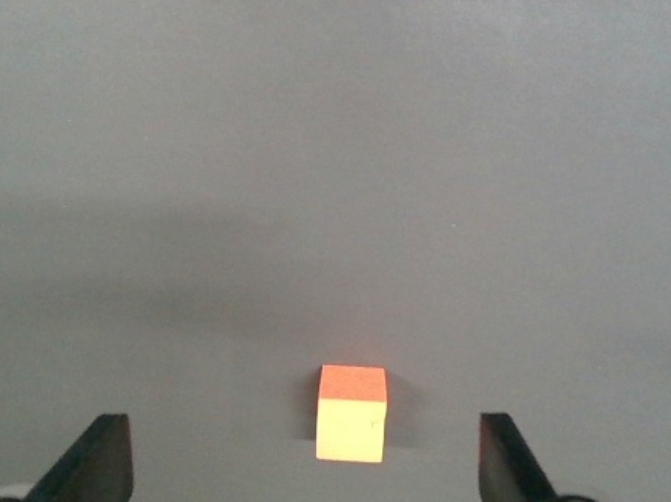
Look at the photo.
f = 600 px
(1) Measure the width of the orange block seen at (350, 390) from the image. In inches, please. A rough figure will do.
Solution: 2 in
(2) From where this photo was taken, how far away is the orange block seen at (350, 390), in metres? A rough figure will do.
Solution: 0.53 m
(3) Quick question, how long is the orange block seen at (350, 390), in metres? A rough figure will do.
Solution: 0.08 m
